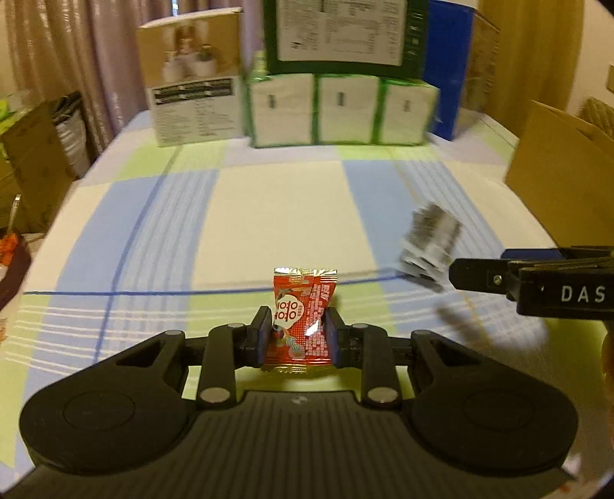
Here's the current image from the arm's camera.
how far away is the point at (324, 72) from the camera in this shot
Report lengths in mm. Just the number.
295
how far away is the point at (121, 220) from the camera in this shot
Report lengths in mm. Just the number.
259
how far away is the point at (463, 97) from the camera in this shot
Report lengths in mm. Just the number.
350
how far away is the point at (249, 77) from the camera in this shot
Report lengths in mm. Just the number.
299
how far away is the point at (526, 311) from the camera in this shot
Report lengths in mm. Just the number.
100
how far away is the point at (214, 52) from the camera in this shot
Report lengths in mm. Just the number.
284
